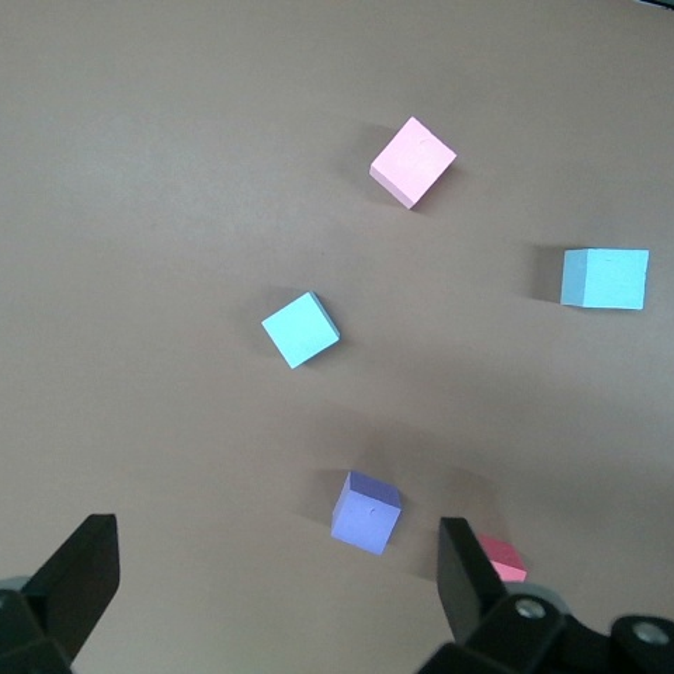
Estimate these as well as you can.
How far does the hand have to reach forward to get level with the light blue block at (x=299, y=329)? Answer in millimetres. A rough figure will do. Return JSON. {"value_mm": 417}
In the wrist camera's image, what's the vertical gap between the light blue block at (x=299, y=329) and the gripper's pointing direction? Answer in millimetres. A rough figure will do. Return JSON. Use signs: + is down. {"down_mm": -40}
